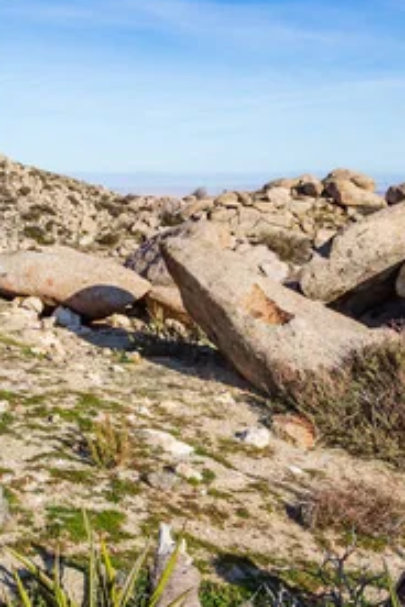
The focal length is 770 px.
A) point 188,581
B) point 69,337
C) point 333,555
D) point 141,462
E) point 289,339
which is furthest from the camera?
point 69,337

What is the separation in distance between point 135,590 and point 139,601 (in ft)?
0.91

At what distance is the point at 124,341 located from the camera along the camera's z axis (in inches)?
572

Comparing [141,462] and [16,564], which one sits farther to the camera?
[141,462]

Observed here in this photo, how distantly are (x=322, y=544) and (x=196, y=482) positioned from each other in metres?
1.46

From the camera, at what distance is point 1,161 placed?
5526 centimetres

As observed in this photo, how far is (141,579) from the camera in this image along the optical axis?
19.3 feet

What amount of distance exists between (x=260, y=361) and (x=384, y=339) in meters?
1.87

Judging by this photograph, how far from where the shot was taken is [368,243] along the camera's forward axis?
45.1 ft

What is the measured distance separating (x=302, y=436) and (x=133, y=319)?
753 cm

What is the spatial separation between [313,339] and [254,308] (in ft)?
3.68

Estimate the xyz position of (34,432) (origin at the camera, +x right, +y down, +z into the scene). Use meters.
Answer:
(-1.84, 1.41, 8.49)

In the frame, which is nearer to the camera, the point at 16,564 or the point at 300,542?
the point at 16,564

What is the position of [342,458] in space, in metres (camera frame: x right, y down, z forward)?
(1.71, 1.89, 9.39)

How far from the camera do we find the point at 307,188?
4409 centimetres

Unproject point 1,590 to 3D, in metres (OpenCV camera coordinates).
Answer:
(-1.42, 2.03, 5.52)

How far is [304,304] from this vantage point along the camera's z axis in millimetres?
12482

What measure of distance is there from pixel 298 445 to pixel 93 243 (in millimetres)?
31657

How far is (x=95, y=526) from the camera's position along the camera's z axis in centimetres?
663

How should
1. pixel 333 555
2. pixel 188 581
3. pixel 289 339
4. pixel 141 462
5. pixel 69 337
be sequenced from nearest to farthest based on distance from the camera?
pixel 188 581, pixel 333 555, pixel 141 462, pixel 289 339, pixel 69 337

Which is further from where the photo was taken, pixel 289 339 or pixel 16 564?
pixel 289 339

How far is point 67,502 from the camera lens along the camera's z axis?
695 centimetres

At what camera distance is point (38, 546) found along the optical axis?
6158 millimetres
